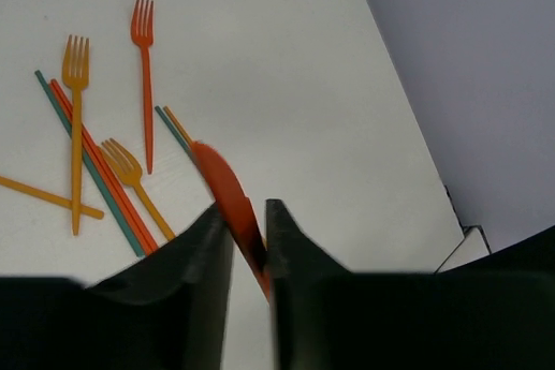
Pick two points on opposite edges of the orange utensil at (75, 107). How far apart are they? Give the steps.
True span ≈ 18.1 cm
Endpoints: (75, 37), (75, 234)
Span in the image = 234 − 37 = 197 px
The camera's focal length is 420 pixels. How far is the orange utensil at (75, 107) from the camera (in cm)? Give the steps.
Depth = focal length × true span ÷ span in the image = 420 × 18.1 ÷ 197 = 38.6 cm
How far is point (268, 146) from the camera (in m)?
0.495
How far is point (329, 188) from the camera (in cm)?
53.8
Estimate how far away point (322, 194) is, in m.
0.530
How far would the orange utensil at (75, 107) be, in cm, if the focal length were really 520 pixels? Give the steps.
Depth = focal length × true span ÷ span in the image = 520 × 18.1 ÷ 197 = 47.8 cm
